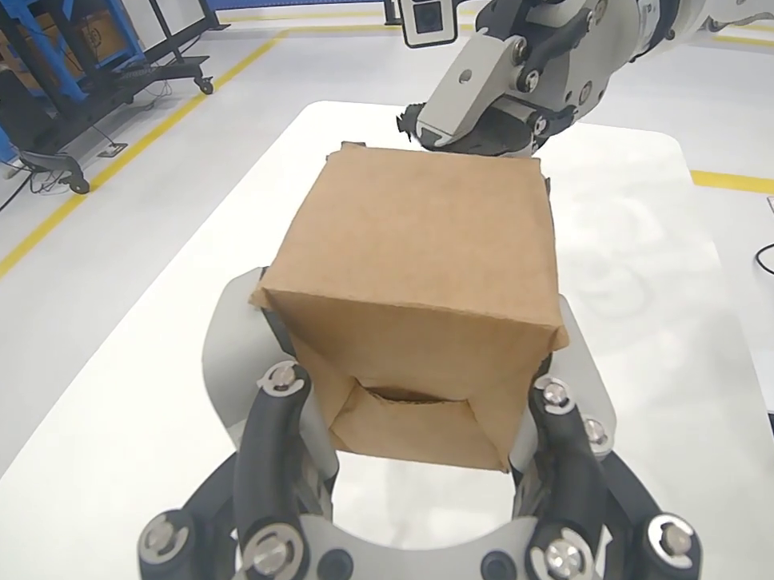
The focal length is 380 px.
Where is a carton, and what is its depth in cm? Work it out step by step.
Pixel: (420, 286)
Endpoints: (253, 292), (563, 319)
Span in pixels = sqrt((563 - 253)^2 + (319 - 292)^2) = 311 px
Real span ≈ 7.9 cm
Depth = focal length * real span / span in pixels = 380 * 7.9 / 311 = 9.7 cm
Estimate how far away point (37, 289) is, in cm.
128.8
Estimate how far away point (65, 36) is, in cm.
182.1
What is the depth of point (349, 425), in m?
0.14
